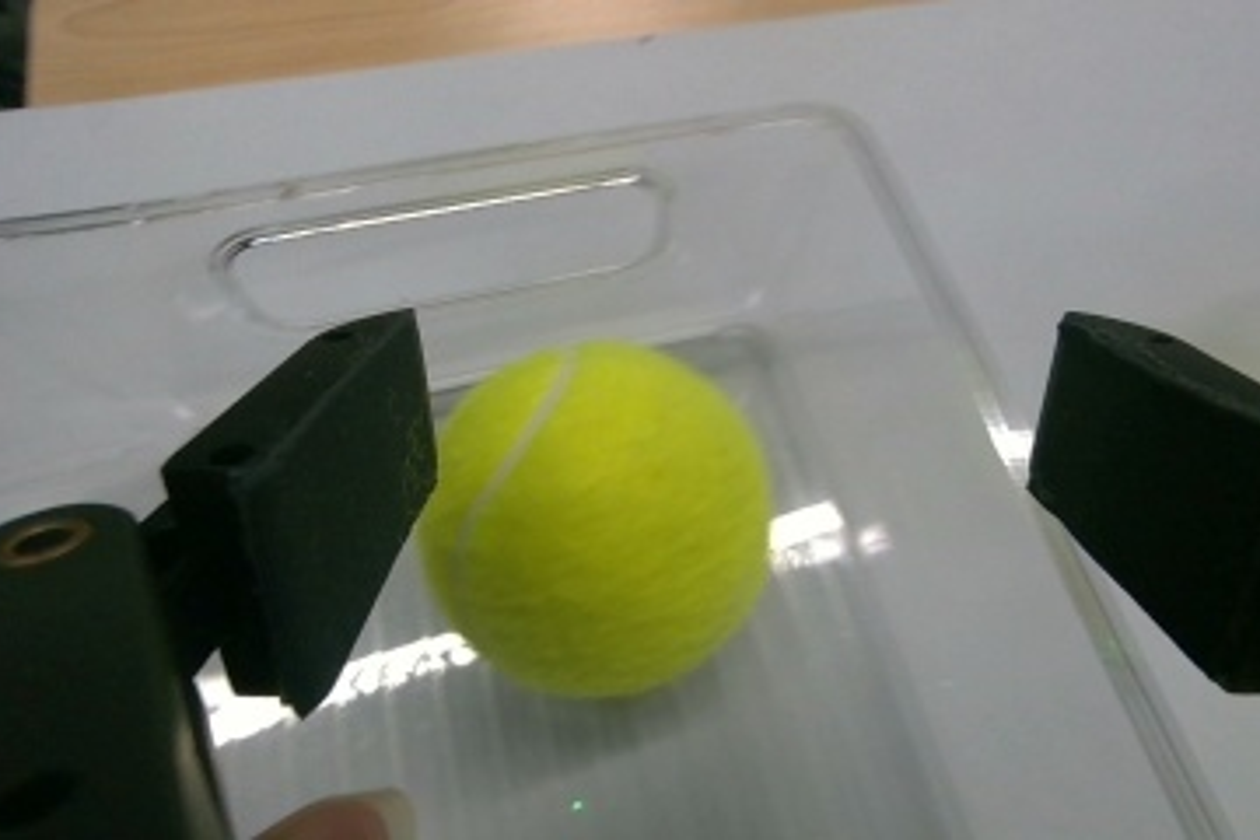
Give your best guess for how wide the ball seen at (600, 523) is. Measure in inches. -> 2.4 in
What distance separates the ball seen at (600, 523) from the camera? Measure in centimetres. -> 11.9 cm
